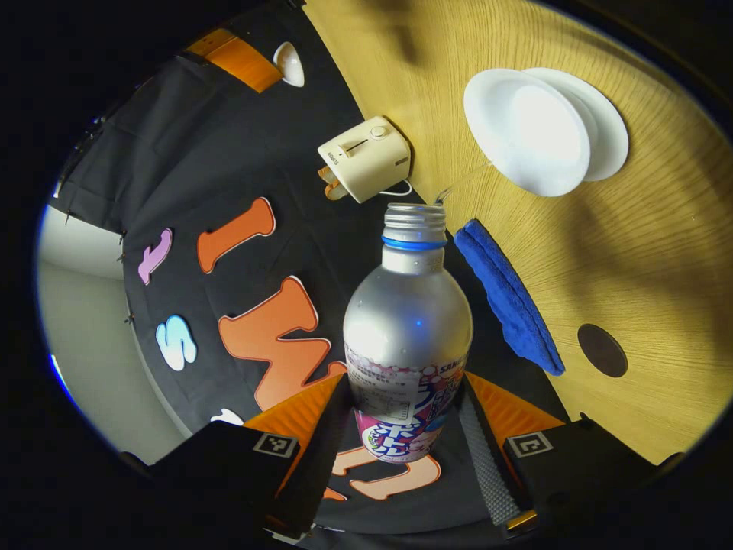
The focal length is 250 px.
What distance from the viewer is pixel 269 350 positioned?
44.0cm

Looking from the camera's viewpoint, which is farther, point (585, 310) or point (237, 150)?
point (237, 150)

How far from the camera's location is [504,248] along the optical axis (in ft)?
0.865

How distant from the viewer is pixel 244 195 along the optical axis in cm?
57.1

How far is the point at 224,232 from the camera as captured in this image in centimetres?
56.1

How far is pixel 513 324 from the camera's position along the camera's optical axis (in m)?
0.329

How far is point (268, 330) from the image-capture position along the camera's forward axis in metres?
0.450

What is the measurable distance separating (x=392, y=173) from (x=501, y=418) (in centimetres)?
40.4

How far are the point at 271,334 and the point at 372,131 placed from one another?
449mm

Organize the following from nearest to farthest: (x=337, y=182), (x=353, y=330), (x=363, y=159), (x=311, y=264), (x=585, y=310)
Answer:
1. (x=353, y=330)
2. (x=585, y=310)
3. (x=363, y=159)
4. (x=337, y=182)
5. (x=311, y=264)

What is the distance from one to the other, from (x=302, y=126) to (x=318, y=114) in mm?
58

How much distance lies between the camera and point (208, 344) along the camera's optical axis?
0.480 m

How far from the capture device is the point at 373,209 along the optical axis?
0.540m

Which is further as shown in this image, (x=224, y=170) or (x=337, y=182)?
(x=224, y=170)

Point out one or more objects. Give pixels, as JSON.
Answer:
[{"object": "dark round coaster", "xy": [602, 350]}, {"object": "water bottle", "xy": [407, 335]}]

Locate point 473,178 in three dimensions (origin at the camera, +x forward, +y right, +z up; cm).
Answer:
(22.9, 11.4, 12.2)

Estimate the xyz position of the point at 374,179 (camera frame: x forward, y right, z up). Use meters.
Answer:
(0.378, 0.009, 0.179)

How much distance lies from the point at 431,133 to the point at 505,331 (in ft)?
1.236
